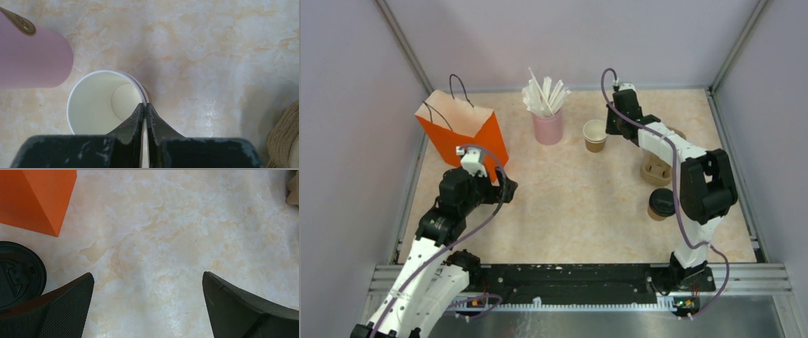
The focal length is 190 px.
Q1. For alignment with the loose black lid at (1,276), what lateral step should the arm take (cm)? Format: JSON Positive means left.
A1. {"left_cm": 18.0}

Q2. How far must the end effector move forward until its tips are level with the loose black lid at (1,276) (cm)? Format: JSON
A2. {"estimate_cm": 4.3}

